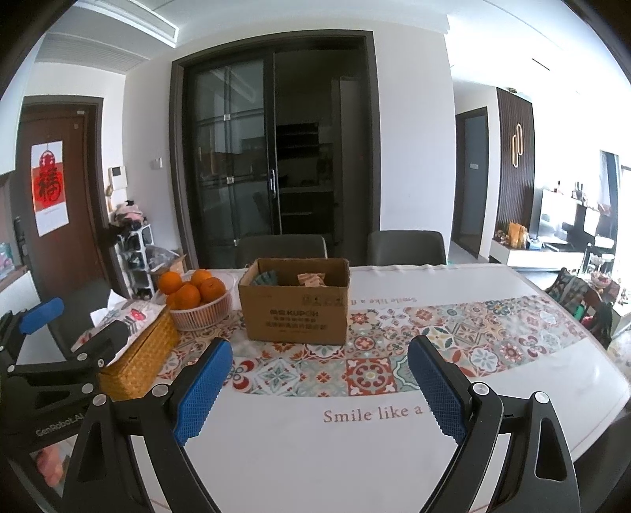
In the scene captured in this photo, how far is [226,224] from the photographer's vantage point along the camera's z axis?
1.824 m

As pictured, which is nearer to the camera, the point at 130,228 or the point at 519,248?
the point at 130,228

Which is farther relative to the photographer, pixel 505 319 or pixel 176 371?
pixel 505 319

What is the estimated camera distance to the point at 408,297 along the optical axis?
2.307 ft

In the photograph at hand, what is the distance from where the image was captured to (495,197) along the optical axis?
7.476 feet

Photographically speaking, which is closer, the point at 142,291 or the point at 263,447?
the point at 263,447

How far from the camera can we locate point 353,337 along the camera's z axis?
55.4cm

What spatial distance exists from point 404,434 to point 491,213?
10.099 feet

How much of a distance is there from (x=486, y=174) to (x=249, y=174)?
111.48 inches

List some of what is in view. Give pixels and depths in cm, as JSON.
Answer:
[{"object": "cardboard box", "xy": [296, 312], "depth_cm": 49.9}, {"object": "table", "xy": [300, 454], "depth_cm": 29.4}]

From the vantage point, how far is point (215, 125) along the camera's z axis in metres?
1.488

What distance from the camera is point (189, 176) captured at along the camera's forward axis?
1.651 m

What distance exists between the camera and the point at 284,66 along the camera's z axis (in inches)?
54.59

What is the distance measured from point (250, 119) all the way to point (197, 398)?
188.2cm

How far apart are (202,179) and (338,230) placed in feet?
3.870

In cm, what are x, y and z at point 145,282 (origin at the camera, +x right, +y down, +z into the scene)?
(-149.6, 9.0, 170.2)

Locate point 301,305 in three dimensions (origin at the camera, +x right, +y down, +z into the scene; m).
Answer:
(-0.036, 0.068, 0.490)

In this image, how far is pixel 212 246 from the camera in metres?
1.900
